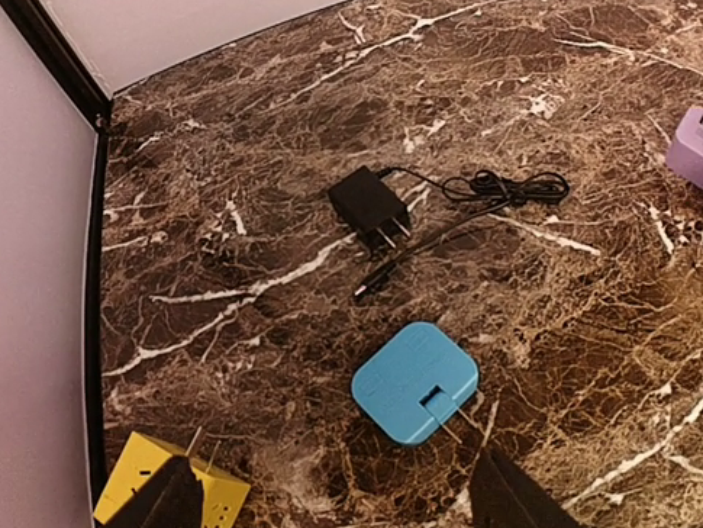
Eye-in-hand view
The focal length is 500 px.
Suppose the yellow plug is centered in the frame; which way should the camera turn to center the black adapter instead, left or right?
Right

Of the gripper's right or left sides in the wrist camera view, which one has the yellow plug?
Left

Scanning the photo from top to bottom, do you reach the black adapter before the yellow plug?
Yes

